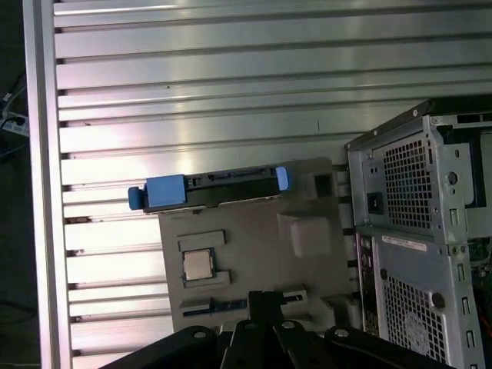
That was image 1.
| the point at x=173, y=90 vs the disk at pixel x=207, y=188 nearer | The disk at pixel x=207, y=188 |
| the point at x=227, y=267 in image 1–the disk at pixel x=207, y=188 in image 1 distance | 172 mm |
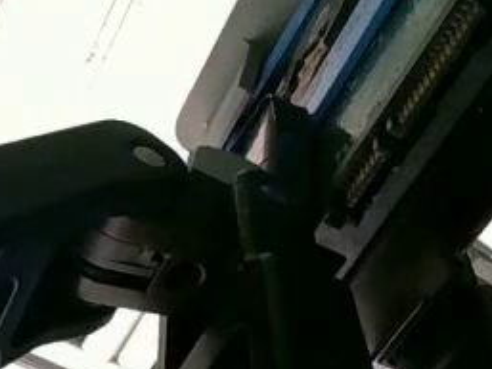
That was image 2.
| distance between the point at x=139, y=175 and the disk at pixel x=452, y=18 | 50 mm |
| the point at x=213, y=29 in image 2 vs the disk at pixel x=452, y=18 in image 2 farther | The point at x=213, y=29 in image 2 |
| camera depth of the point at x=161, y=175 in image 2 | 108 mm |
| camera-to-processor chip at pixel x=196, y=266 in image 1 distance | 354 mm |
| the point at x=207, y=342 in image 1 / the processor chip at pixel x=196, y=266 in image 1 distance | 258 mm |
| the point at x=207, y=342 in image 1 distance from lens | 102 mm |
